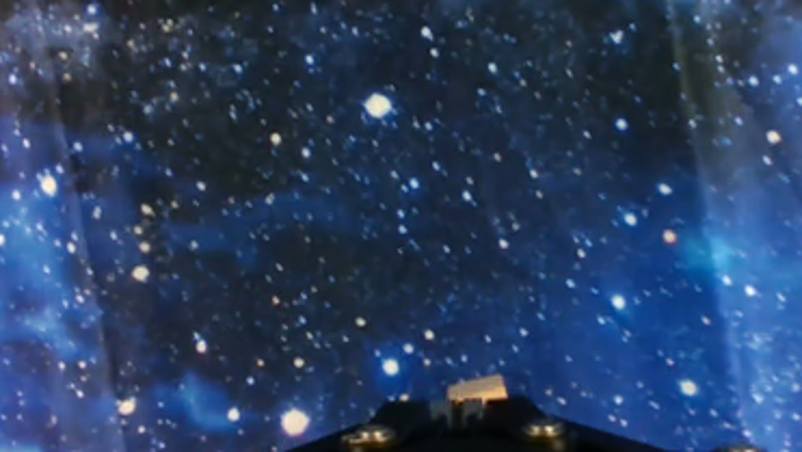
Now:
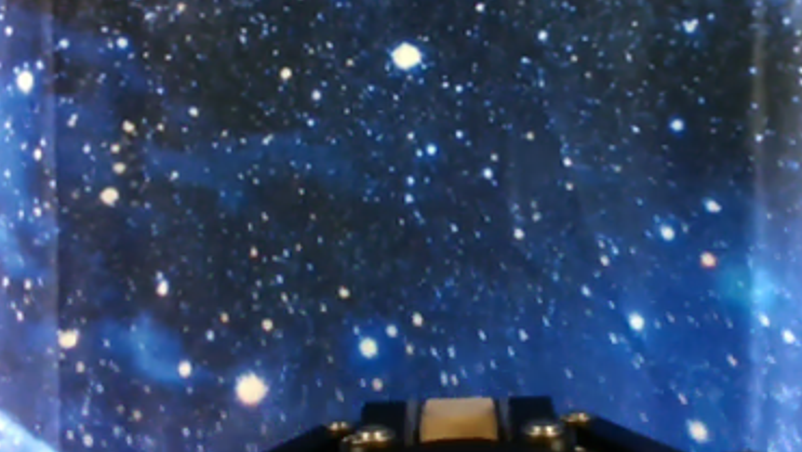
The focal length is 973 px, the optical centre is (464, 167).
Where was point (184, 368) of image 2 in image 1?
[233, 414]
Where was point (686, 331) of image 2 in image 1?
[662, 302]
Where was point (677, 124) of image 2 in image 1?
[621, 123]
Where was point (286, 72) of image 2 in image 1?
[276, 137]
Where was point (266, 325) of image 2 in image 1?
[298, 363]
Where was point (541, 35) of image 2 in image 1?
[491, 67]
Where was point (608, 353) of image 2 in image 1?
[598, 334]
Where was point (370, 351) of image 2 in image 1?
[393, 369]
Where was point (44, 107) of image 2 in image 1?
[69, 205]
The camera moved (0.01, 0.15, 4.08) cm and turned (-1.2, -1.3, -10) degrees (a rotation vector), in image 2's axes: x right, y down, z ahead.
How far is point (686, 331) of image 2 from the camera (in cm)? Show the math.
In image 1: (662, 302)
Lens distortion: small
Without the rotation = (662, 302) rotated by (1.2, 1.3, 10) degrees = (660, 316)
Disparity in x = 660 − 686 = -26 px
Pixels from centre = 660 − 464 = 196 px
Depth = (focal length × move right − pixels from centre × move ahead) / disparity = (973 × 0.01 − 196 × 4.08) / (-26) = (9.73 − 799.68) / (-26) = -789.95 / (-26) = 30.4 cm
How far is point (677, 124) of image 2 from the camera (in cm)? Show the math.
In image 1: (621, 123)
Lens distortion: small
Without the rotation = (621, 123) rotated by (1.2, 1.3, 10) degrees = (651, 132)
Disparity in x = 651 − 677 = -26 px
Pixels from centre = 651 − 464 = 187 px
Depth = (focal length × move right − pixels from centre × move ahead) / disparity = (973 × 0.01 − 187 × 4.08) / (-26) = (9.73 − 762.96) / (-26) = -753.23 / (-26) = 29.0 cm
